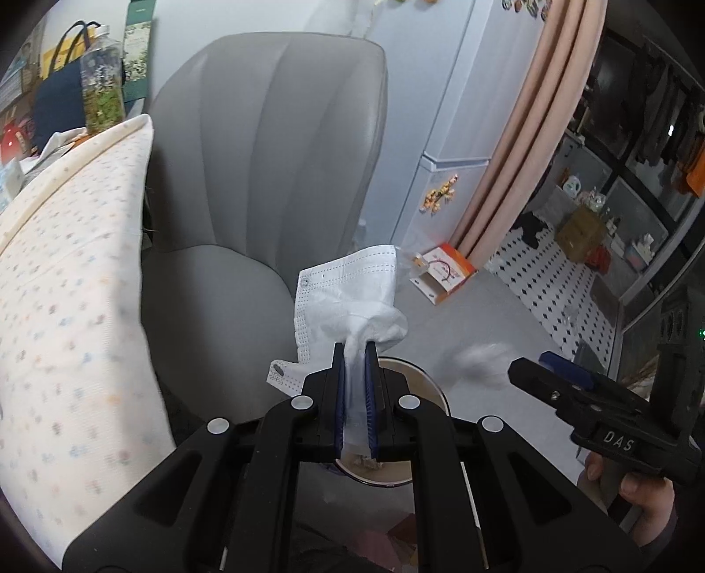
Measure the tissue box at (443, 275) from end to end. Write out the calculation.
True span: about 21.3 cm
Opposite edges: (424, 254), (457, 289)
Apparent span = sqrt((457 - 424)^2 + (289 - 254)^2) = 48 px
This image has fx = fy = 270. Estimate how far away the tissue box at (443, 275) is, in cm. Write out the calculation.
Distance from the camera = focal length * true span / apparent span = 270 * 21.3 / 48 = 119.8 cm
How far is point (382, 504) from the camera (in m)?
0.62
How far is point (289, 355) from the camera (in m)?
0.44
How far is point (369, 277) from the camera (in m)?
0.14
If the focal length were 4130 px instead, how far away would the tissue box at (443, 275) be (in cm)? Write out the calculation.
Distance from the camera = focal length * true span / apparent span = 4130 * 21.3 / 48 = 1832.7 cm
